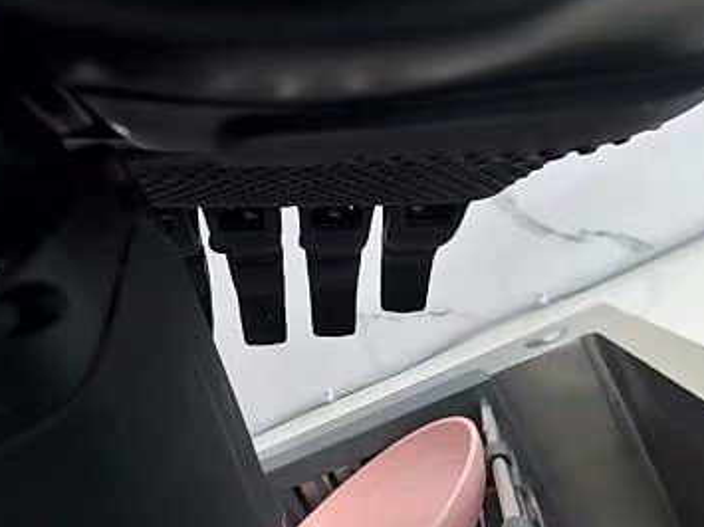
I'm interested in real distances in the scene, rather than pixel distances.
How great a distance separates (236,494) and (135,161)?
0.04 meters

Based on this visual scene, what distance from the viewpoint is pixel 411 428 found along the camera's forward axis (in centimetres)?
41.2

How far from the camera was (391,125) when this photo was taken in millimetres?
65

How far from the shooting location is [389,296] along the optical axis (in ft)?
0.60

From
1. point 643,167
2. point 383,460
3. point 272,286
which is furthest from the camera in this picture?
point 643,167

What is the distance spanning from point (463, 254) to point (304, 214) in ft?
1.37

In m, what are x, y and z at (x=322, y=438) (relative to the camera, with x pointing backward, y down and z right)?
(-0.434, 0.128, -0.022)

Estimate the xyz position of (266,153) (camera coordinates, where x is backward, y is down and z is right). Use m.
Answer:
(-0.067, -0.012, -0.010)

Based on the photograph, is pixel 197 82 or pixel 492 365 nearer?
pixel 197 82

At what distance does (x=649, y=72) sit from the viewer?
0.07 metres

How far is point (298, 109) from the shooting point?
0.197ft

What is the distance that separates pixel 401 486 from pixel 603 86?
315 mm

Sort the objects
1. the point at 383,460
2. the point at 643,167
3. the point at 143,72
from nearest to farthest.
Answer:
the point at 143,72, the point at 383,460, the point at 643,167

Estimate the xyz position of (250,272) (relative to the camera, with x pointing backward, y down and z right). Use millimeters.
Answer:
(-160, 2, -27)

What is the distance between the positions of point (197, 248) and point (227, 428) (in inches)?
2.74

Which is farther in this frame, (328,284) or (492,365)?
(492,365)

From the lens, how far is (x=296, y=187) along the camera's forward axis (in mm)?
91

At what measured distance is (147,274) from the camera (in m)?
0.06

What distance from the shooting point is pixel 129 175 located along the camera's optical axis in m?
0.07

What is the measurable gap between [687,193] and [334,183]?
1.599ft

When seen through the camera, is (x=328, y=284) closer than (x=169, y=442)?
No

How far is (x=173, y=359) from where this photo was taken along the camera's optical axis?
6.1 cm
